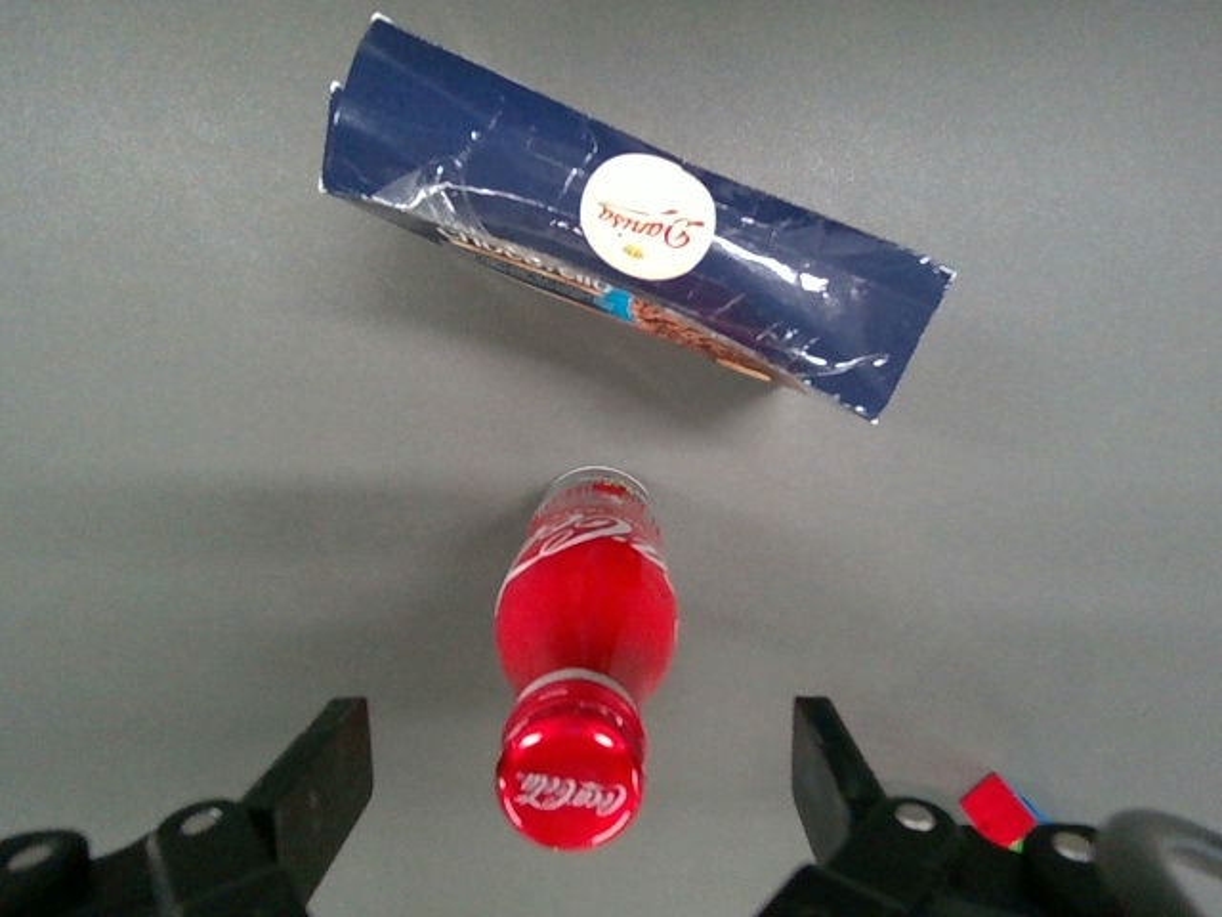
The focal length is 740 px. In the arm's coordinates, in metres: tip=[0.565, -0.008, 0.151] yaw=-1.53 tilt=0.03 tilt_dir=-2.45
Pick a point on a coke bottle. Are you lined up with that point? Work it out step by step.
Coke bottle: pixel (579, 660)
Where the gripper would land: (574, 712)
Offset right in the image ≈ 0.000 m
Offset up in the image ≈ 0.007 m
Image right, in the arm's axes = (cos(yaw), sin(yaw)) = (cos(-1.53), sin(-1.53)) = (0.041, -0.999)
Image up, in the arm's axes = (-sin(yaw), cos(yaw)) = (0.999, 0.041)
Move = offset right × image right + offset up × image up = 0.000 × (0.041, -0.999) + 0.007 × (0.999, 0.041) = (0.007, 0.000) m
New position = tip + move = (0.565, -0.008) + (0.007, 0.000) = (0.572, -0.008) m
Length of the move = √(0.007² + 0.000²) = 0.007 m
Lined up (within 0.02 m)? 0.007 < 0.02, so yes
